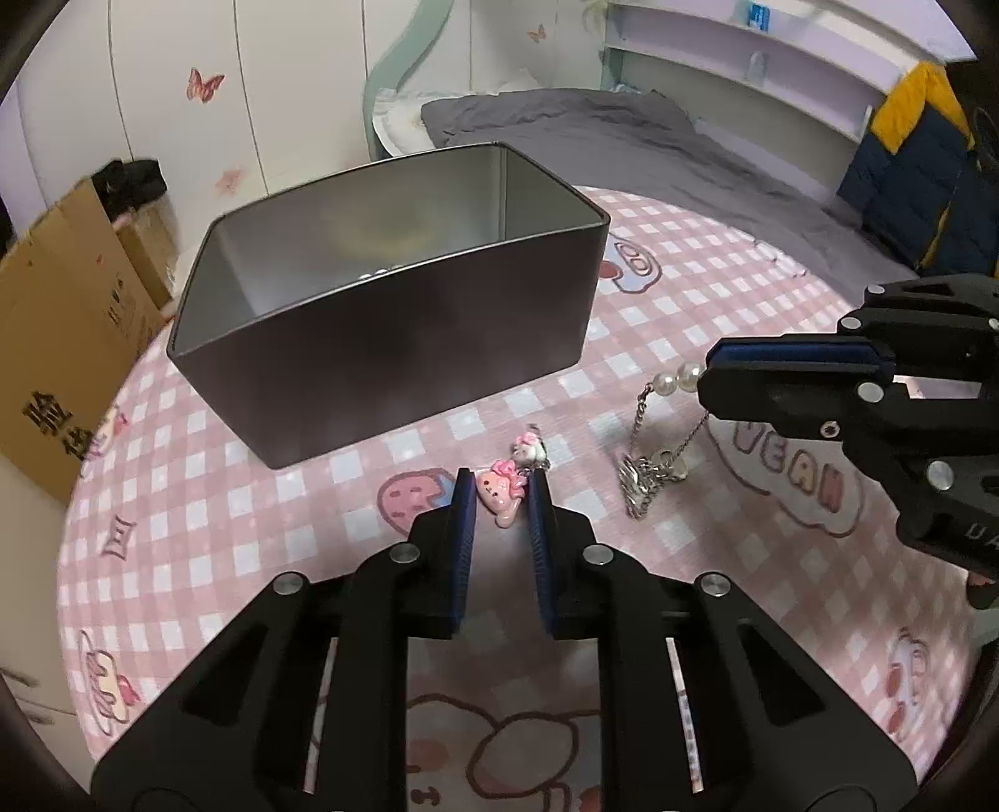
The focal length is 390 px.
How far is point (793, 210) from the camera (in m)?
0.726
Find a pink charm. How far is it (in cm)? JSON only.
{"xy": [501, 483], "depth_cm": 12.3}
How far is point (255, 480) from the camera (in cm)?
12.5
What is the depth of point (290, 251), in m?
0.156
